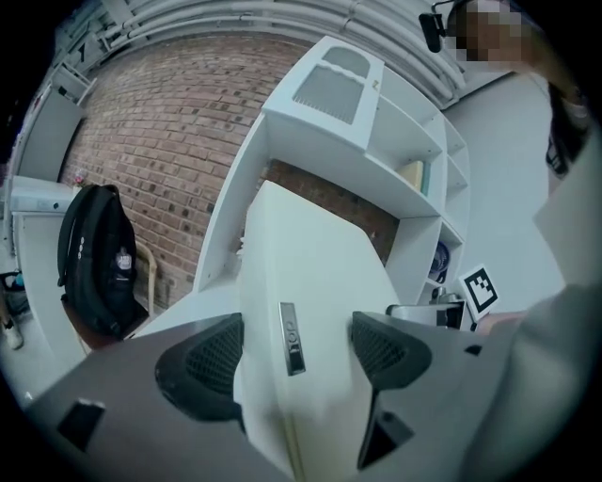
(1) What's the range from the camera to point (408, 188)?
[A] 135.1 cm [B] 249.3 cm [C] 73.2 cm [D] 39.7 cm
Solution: D
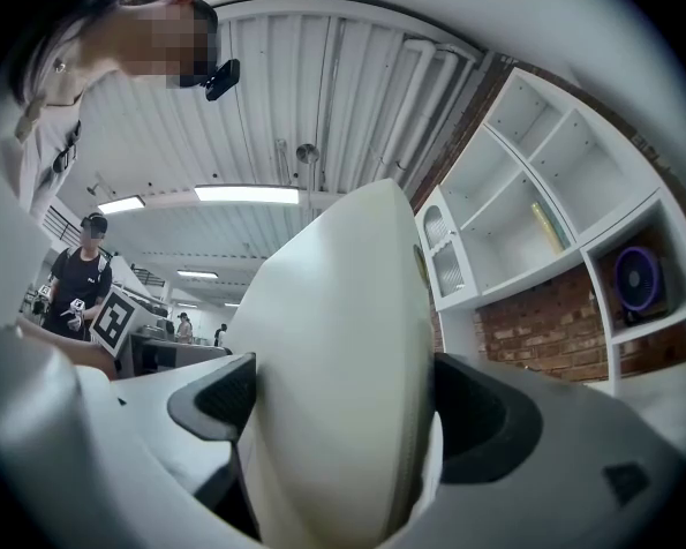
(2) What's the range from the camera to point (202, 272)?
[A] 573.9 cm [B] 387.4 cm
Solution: B
